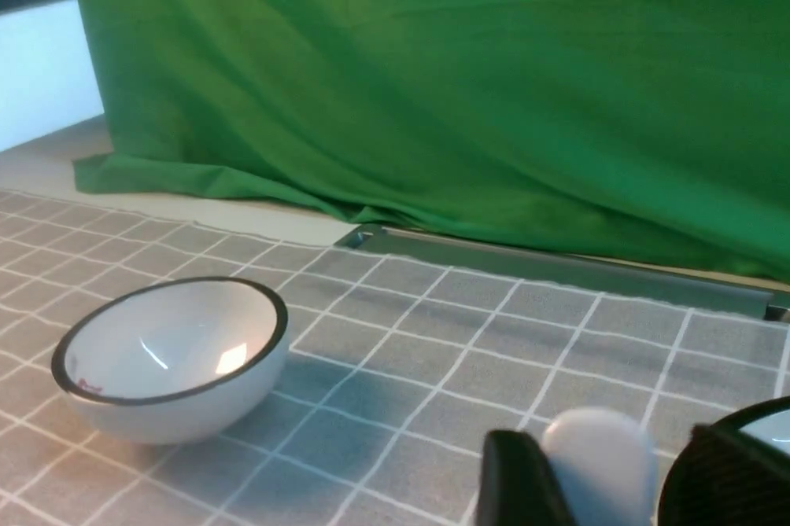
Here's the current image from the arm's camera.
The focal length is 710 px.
Estimate the camera's range to the bowl at <168, 360>. Tell me briefly.
36.9 cm.
Looking at the bowl at <168, 360>, how wide is it? Tell me briefly.
Roughly 9.8 cm.
